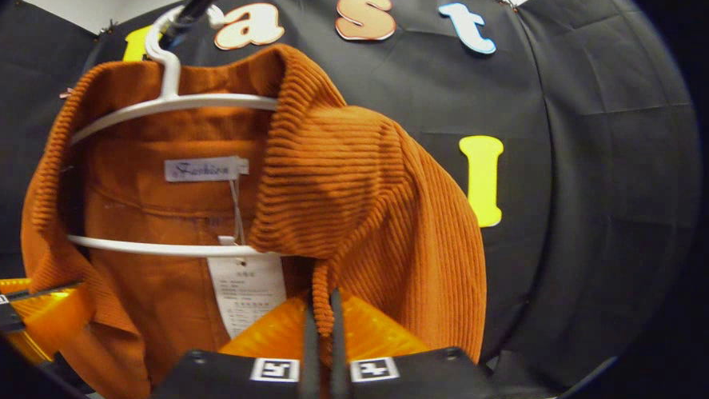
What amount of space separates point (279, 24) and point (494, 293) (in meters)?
1.206

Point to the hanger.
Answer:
(168, 106)

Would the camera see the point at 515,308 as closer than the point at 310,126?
No

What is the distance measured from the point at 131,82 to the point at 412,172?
175 mm

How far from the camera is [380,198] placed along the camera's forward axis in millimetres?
125

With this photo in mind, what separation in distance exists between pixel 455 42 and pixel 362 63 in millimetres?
364

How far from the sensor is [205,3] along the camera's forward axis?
0.300 ft

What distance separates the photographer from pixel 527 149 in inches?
27.27

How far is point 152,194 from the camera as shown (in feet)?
0.424

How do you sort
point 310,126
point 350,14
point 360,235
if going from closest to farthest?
point 310,126
point 360,235
point 350,14

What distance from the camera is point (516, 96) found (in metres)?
0.689

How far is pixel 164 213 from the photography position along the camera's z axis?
0.133m

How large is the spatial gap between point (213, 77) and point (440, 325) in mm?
208

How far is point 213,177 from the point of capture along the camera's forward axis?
0.452 feet

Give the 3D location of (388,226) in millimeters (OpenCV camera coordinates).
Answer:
(18, 16, 130)

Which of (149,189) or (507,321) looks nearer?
(149,189)

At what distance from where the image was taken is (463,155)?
66.8 cm

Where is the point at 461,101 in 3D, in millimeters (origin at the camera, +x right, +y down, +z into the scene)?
(328, -316, 666)
